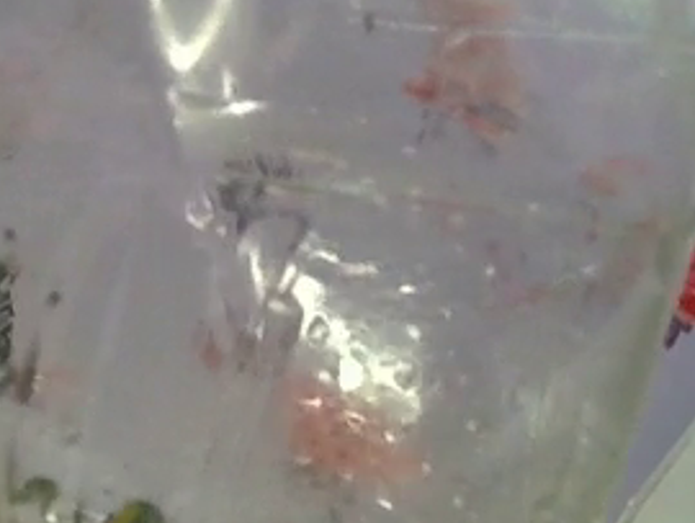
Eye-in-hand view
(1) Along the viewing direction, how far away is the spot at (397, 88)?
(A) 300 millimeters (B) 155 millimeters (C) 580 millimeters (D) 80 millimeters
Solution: D
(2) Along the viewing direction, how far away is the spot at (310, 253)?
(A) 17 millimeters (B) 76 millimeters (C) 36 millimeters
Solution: B
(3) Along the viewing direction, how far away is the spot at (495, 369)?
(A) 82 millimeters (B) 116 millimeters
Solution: A
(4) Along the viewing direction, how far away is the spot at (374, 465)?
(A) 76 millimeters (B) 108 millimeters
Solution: A
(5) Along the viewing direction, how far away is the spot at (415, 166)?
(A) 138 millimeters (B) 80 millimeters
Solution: B
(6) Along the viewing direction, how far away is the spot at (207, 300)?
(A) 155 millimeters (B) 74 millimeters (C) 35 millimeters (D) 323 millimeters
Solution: B
